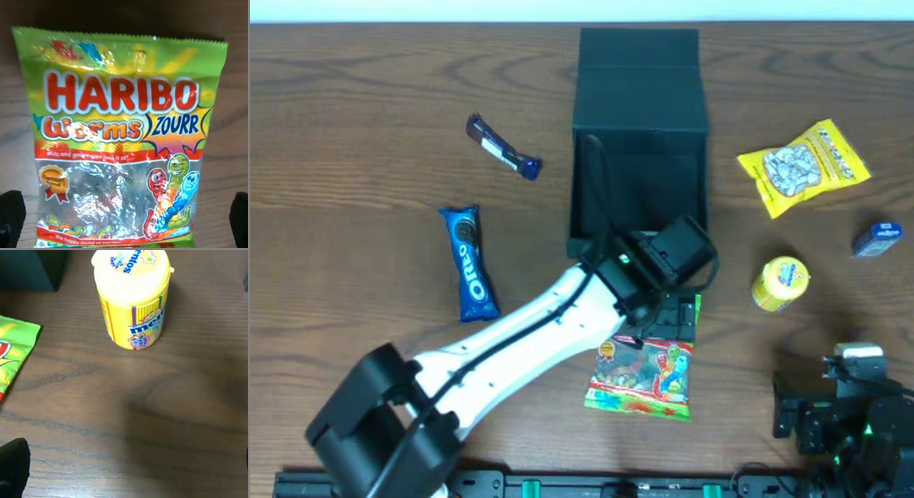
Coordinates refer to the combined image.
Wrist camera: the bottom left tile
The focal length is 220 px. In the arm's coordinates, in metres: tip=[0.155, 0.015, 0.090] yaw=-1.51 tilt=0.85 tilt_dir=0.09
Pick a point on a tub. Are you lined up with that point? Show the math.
Tub: pixel (131, 297)
Going straight down, the gripper lands at: (138, 464)
Error right in the image ~ -0.003 m
Error up in the image ~ 0.105 m
Image right, in the arm's axes = (cos(yaw), sin(yaw)) = (cos(-1.51), sin(-1.51)) = (0.061, -0.998)
Image up, in the arm's axes = (-sin(yaw), cos(yaw)) = (0.998, 0.061)
Move = error right * image right + error up * image up = -0.003 * (0.061, -0.998) + 0.105 * (0.998, 0.061) = (0.105, 0.009) m
Target = tip + move = (0.155, 0.015) + (0.105, 0.009) = (0.260, 0.024) m
Distance to move = sqrt(0.105**2 + 0.009**2) = 0.105 m
Lined up (within 0.02 m)? 0.105 >= 0.02, so no
